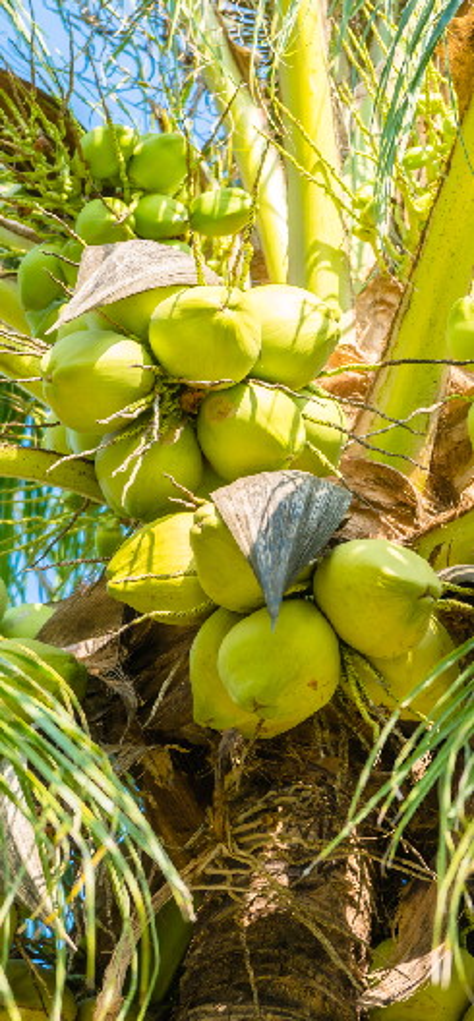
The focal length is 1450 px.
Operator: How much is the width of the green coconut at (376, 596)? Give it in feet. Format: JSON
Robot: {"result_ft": 0.6}
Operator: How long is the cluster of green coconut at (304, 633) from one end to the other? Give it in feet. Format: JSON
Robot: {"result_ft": 2.0}
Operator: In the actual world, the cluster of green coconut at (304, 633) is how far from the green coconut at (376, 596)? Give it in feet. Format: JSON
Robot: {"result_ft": 0.5}
